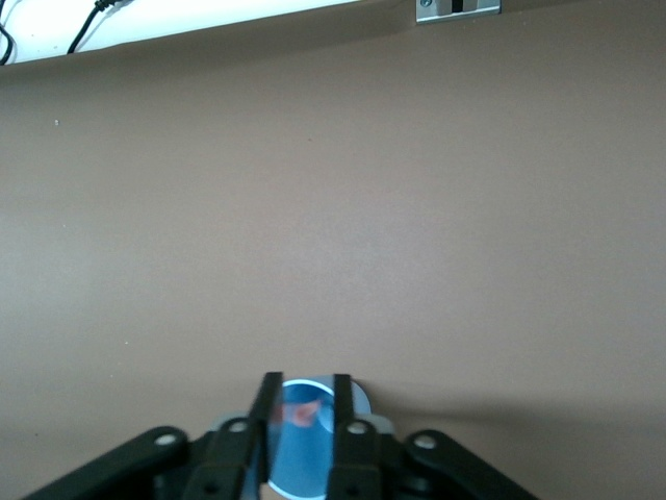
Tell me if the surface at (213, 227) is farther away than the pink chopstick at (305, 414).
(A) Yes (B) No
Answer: (A)
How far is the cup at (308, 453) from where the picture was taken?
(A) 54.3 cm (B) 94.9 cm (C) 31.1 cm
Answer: (C)
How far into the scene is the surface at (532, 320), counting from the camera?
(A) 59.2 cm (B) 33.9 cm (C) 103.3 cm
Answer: (B)
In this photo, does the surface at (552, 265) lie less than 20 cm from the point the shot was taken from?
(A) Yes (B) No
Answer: (B)
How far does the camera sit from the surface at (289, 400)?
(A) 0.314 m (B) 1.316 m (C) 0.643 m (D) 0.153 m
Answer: (A)
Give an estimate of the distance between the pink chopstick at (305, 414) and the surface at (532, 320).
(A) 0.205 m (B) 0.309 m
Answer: (A)
